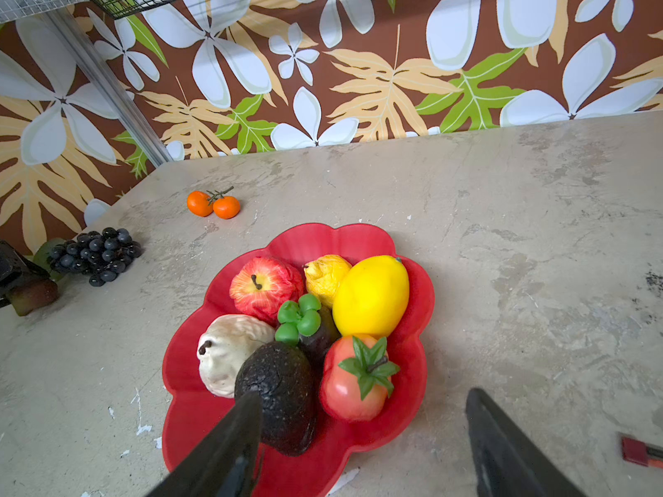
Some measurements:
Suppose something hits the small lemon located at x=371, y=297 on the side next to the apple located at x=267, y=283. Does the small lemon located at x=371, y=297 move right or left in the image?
right

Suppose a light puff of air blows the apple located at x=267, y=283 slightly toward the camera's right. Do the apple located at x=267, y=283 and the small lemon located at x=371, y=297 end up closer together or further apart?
closer together

